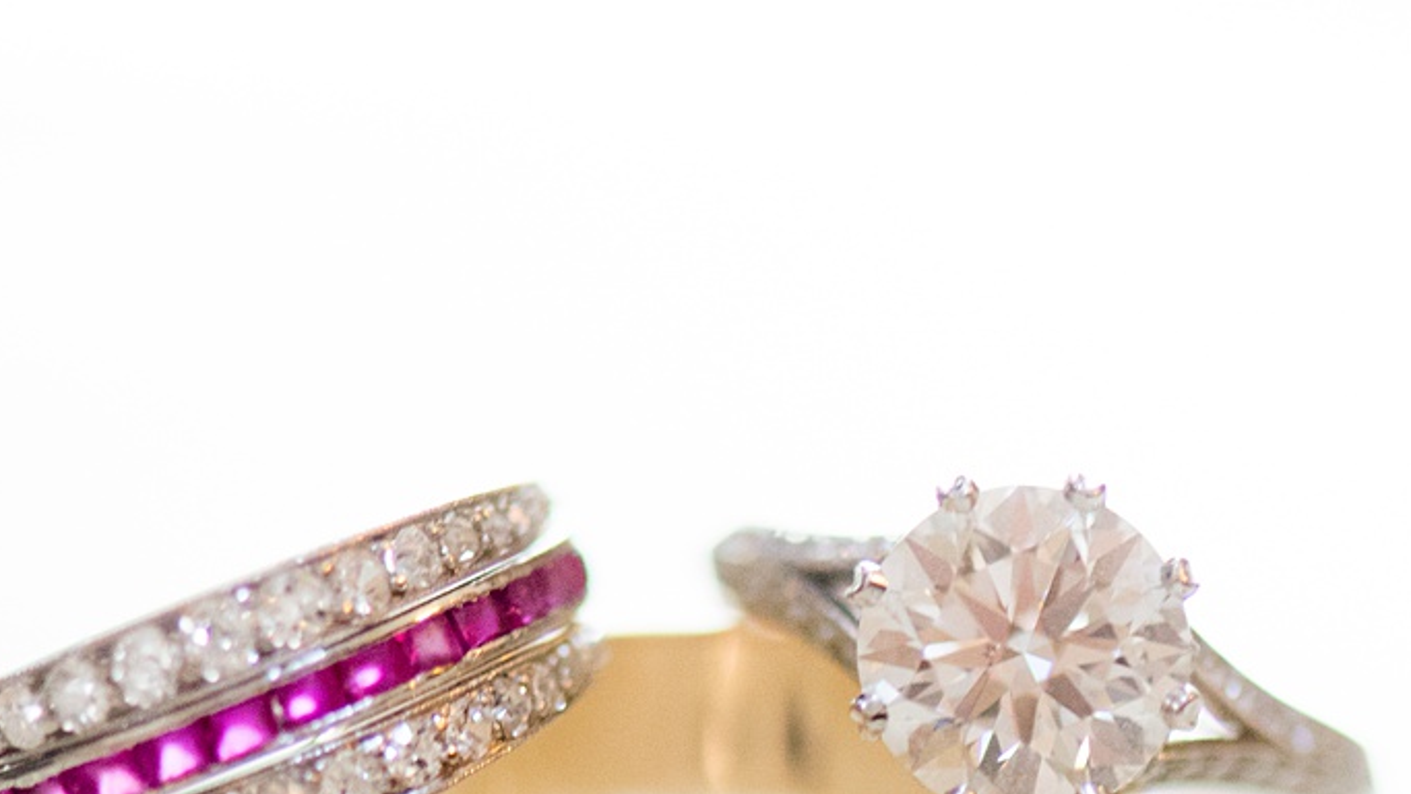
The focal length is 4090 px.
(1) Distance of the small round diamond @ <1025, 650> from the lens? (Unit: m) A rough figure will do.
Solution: about 0.10 m
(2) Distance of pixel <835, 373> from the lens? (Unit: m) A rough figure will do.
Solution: about 0.13 m
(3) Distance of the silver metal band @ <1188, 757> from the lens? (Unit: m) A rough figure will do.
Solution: about 0.10 m
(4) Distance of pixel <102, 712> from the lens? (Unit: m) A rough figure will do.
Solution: about 0.09 m
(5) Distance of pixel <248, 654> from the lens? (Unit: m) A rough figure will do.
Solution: about 0.09 m
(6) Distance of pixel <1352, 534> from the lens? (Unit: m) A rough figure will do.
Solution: about 0.12 m
